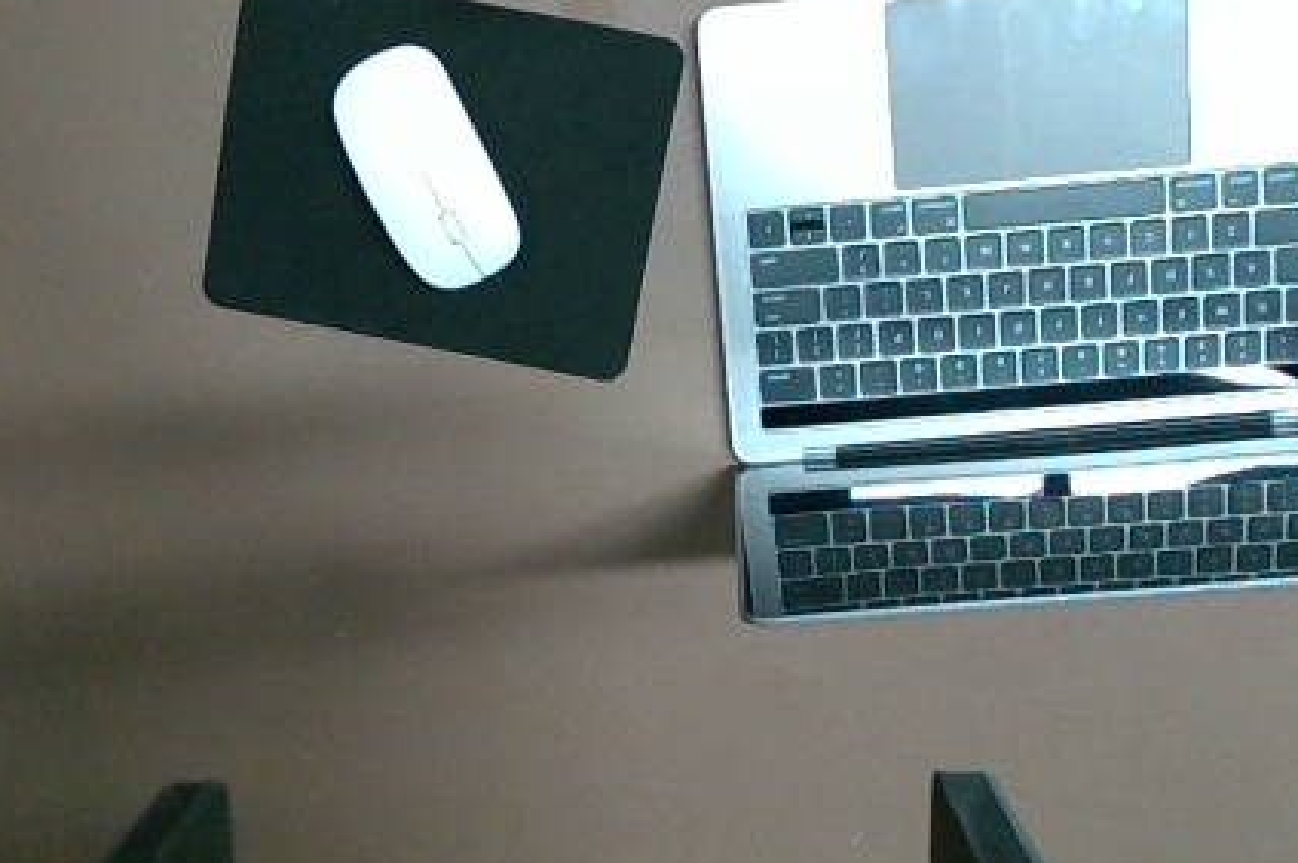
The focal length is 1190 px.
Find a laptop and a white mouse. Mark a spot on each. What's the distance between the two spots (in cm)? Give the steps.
Laptop: at (1051, 227), depth: about 53.9 cm
White mouse: at (439, 197), depth: about 53.3 cm
Gap in the image plane: about 27.7 cm
Depth gap = 53.9 - 53.3 = 0.6 cm
Total distance = sqrt(gap in the image plane^2 + depth gap^2) = sqrt(27.7^2 + 0.6^2) = 27.7 cm
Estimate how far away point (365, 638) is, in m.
0.59
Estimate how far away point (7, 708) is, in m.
0.60
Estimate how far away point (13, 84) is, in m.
0.55
